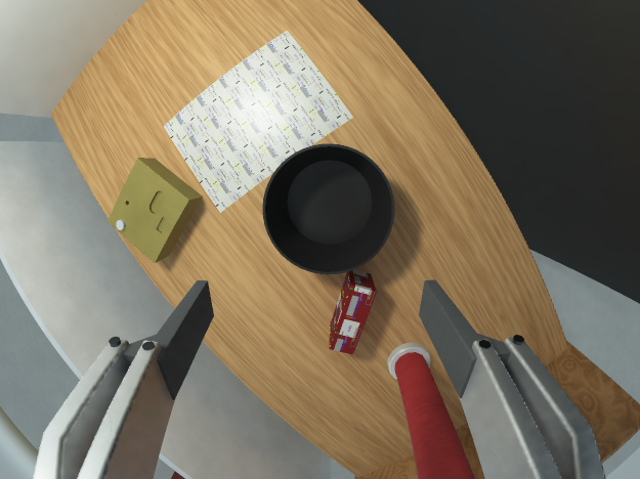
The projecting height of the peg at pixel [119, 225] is 0.8 centimeters.
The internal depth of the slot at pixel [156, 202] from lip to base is 0.7 centimeters.
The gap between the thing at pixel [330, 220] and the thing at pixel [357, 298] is 3.2 centimeters.
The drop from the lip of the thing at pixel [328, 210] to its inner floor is 11.1 centimeters.
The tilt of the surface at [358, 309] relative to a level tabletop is 0 deg.
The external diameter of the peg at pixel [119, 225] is 1.9 centimeters.
